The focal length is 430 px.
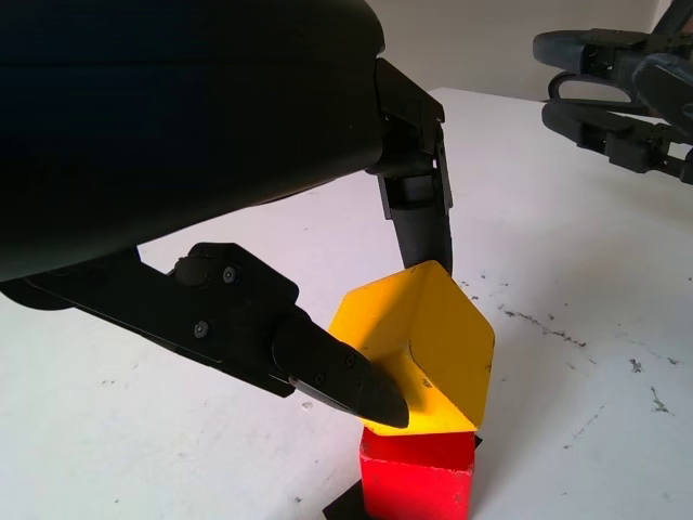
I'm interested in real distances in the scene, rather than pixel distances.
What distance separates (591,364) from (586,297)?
0.076 m

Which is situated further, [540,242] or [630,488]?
[540,242]

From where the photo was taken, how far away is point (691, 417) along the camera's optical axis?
0.826ft

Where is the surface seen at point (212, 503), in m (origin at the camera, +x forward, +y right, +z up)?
(0.228, -0.072, -0.134)

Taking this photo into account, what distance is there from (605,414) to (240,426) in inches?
8.95

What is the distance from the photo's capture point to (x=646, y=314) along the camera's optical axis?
0.328 m

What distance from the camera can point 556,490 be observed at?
0.224m

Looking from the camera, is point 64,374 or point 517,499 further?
point 64,374

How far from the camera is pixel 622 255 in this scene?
393 millimetres

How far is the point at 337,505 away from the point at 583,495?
12.9 centimetres

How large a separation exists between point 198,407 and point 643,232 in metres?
0.438

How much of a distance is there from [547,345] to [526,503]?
0.408 ft

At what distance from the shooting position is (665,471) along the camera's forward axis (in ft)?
0.746

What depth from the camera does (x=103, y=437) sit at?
0.270 metres

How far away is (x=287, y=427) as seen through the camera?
0.264 meters

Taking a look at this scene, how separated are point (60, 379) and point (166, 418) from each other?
0.347 ft

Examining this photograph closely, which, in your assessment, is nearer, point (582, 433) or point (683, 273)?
point (582, 433)

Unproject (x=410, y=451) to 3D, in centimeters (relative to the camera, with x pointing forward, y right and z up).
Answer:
(17.7, 2.7, -8.2)

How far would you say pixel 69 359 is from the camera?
333mm

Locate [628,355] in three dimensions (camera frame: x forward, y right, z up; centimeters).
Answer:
(29.6, 20.0, -7.0)

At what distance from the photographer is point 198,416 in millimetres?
276
